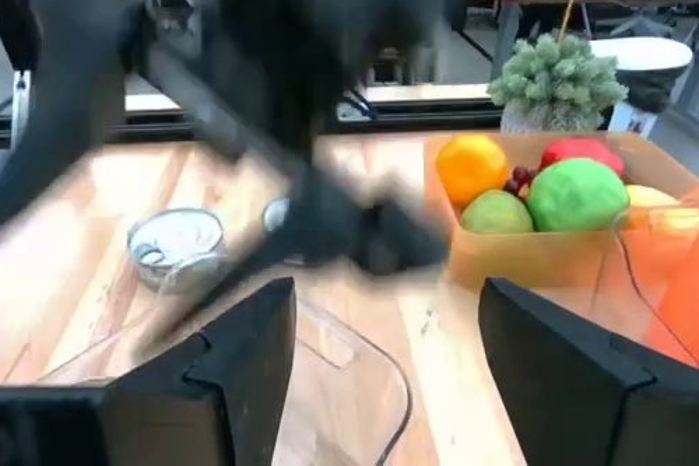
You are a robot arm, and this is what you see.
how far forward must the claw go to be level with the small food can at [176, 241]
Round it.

28 centimetres

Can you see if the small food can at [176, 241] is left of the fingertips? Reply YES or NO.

YES

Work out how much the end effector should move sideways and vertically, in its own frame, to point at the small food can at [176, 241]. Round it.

left: 16 centimetres / down: 11 centimetres

